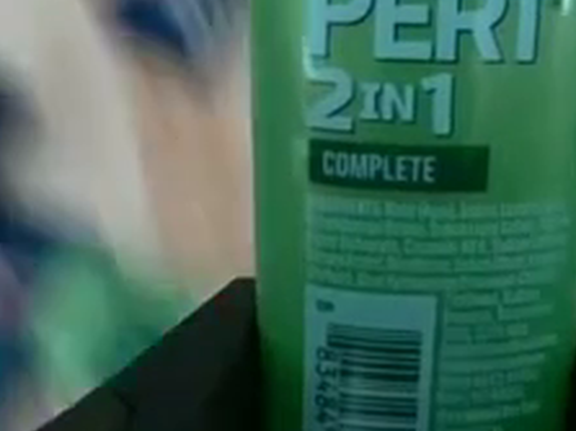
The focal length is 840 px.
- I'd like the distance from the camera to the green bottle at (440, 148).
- Maybe 75 millimetres.
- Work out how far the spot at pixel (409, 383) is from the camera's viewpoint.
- I'd say 82 millimetres.
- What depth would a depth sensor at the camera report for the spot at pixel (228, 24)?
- It's roughly 273 millimetres from the lens.
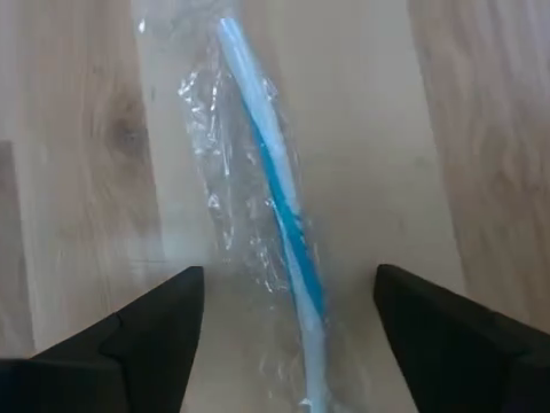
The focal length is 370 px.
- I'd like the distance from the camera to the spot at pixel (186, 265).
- Maybe 108 millimetres.
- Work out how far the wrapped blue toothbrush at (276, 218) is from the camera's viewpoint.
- I'd say 109 millimetres.
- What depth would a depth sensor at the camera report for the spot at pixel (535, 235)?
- It's roughly 110 millimetres from the lens.
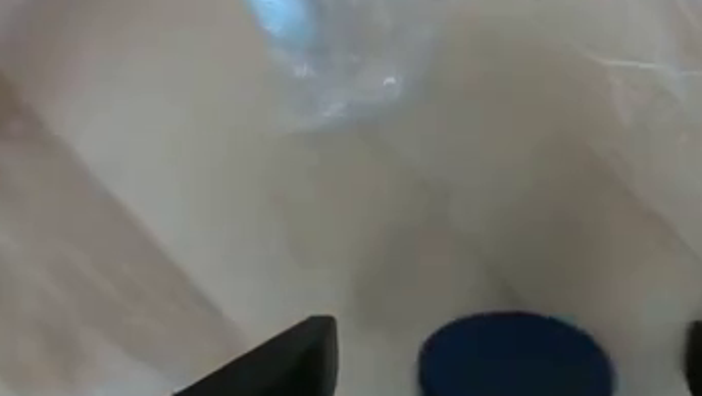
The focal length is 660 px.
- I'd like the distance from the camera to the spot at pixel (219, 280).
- Maybe 117 millimetres.
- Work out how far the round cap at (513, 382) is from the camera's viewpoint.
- I'd say 92 millimetres.
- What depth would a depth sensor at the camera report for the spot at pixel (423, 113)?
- It's roughly 101 millimetres from the lens.
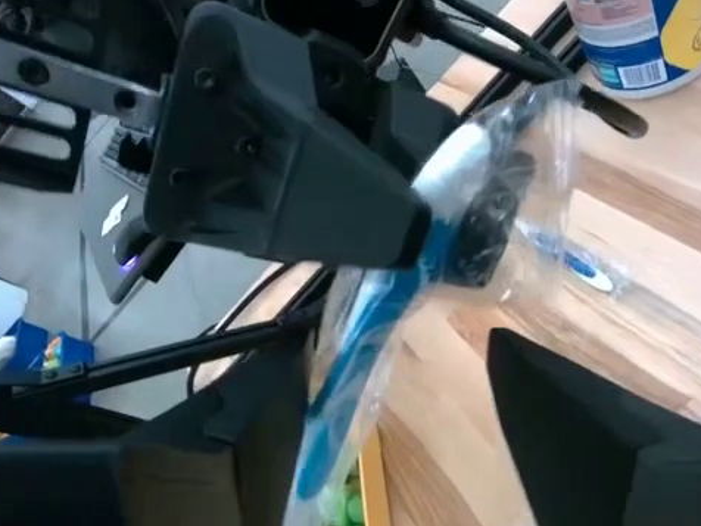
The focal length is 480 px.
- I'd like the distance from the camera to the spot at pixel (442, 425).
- Maybe 416 millimetres.
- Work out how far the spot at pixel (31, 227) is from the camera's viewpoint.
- I'd say 4735 millimetres.
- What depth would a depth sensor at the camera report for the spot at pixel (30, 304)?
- It's roughly 3852 millimetres from the lens.
